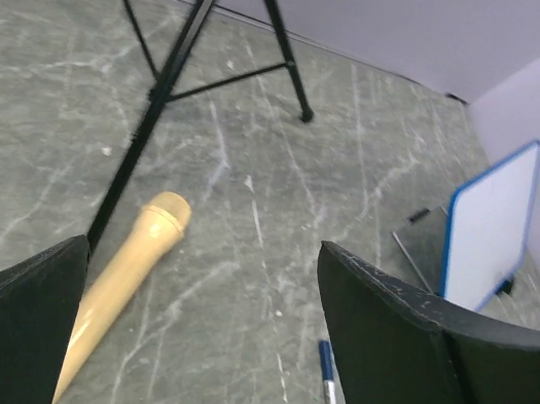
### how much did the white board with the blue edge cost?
i can't tell its price from a photo.

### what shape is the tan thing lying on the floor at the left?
a long cylinder with a rounded end

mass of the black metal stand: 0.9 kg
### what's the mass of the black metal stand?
0.9 kg

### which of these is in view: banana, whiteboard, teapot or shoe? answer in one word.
whiteboard

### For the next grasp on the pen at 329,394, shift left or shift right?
The answer is right.

